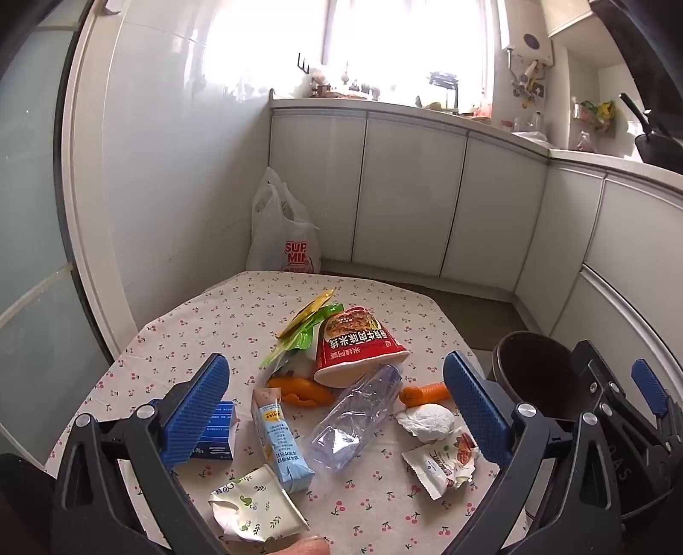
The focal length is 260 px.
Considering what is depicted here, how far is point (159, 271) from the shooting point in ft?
1.806

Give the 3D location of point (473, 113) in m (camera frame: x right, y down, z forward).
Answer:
(0.767, -0.949, 1.103)

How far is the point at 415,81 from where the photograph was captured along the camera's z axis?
3.849 ft

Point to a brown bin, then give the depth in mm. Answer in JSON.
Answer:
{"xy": [533, 370], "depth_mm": 446}

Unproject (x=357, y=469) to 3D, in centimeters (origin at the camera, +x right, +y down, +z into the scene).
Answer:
(2.4, 21.2, 24.4)

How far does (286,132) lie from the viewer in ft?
3.086

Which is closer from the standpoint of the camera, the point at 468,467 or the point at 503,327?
the point at 468,467

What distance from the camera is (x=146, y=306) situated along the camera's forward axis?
0.518 meters

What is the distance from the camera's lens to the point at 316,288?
1.942ft

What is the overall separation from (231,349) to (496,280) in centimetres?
112.9

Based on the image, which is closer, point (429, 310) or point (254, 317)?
point (254, 317)

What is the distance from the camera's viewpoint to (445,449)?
0.251 metres

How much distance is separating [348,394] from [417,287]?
36.62 inches

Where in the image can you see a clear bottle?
(354, 419)

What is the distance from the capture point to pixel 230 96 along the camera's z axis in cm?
63.1

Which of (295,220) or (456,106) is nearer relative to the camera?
(295,220)

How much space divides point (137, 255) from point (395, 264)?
965 millimetres

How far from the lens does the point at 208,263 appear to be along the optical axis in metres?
0.761

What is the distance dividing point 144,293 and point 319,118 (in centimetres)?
87.3
